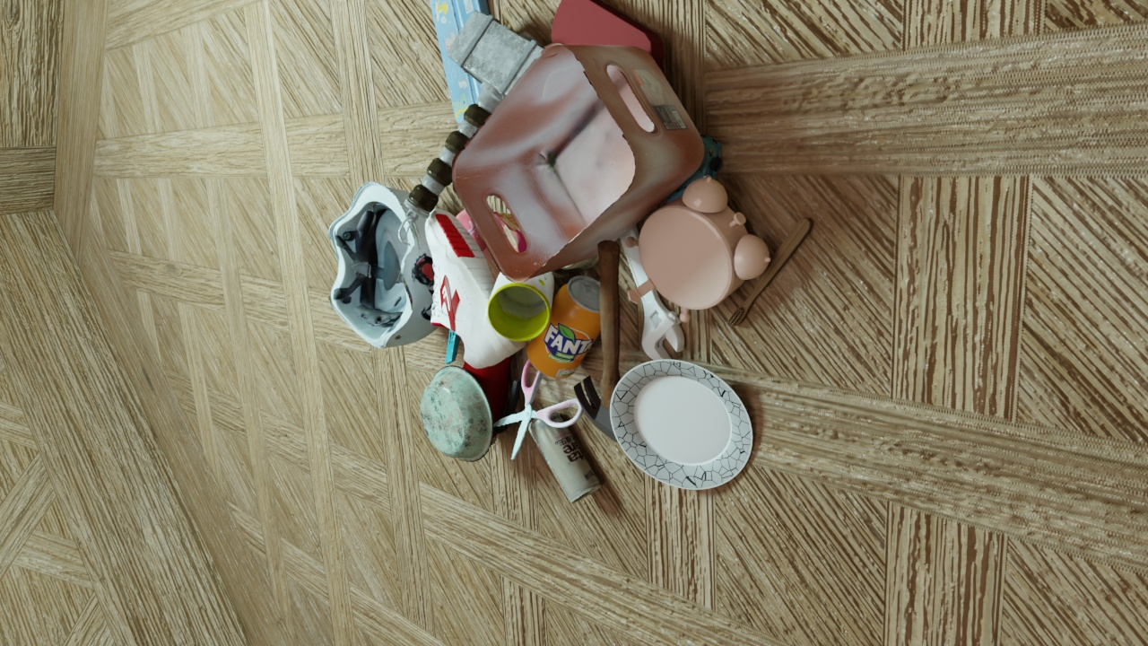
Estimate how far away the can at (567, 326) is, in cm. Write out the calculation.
Edges: (596, 279), (544, 375)
True size ≈ 15.2 cm
Size in pixels = √((596 - 544)² + (375 - 279)²) = 109 px
Focal length ≈ 820 px
Depth = focal length · true size / size in pixels = 820 · 15.2 / 109 = 114.3 cm
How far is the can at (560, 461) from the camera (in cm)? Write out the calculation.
Edges: (536, 420), (580, 498)
True size ≈ 13.5 cm
Size in pixels = √((580 - 536)² + (498 - 420)²) = 90 px
Depth = focal length · true size / size in pixels = 820 · 13.5 / 90 = 123.0 cm
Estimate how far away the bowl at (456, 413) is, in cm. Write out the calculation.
Edges: (456, 366), (457, 459)
True size ≈ 14.5 cm
Size in pixels = √((457 - 456)² + (459 - 366)²) = 93 px
Depth = focal length · true size / size in pixels = 820 · 14.5 / 93 = 127.8 cm
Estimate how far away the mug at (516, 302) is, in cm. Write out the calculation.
Edges: (529, 279), (528, 341)
True size ≈ 8.3 cm
Size in pixels = √((529 - 528)² + (341 - 279)²) = 62 px
Depth = focal length · true size / size in pixels = 820 · 8.3 / 62 = 109.8 cm
